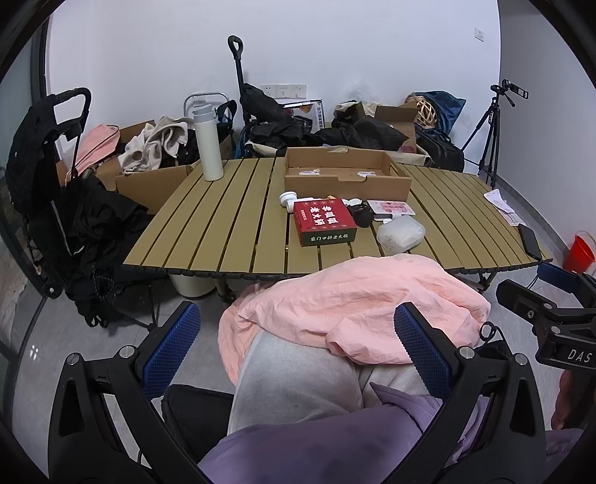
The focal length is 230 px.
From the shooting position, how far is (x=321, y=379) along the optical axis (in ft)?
0.756

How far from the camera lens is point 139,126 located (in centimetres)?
110.1

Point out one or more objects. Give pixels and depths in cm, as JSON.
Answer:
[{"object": "low tan slatted folding table", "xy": [231, 223], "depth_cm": 48.1}, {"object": "crumpled pink cloth", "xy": [354, 298], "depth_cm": 25.1}]

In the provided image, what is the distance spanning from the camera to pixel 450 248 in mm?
413

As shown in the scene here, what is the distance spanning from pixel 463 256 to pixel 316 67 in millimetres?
1152

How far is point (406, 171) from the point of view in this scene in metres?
0.711

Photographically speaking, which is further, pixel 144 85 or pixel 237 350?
pixel 144 85

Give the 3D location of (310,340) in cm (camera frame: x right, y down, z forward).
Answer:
(1.8, 12.8, 26.4)

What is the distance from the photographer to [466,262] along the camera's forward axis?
0.378 metres

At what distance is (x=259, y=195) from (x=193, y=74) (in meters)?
1.049

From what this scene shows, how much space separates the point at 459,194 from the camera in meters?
0.602

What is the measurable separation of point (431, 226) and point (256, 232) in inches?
15.65

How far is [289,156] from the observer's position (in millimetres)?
672

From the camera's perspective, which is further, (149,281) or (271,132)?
(271,132)

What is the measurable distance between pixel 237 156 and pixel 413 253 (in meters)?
0.937

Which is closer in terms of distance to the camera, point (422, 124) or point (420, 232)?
point (420, 232)

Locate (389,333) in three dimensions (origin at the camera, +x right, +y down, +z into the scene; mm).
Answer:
(105, 108, 227)

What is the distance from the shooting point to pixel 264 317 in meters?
0.305
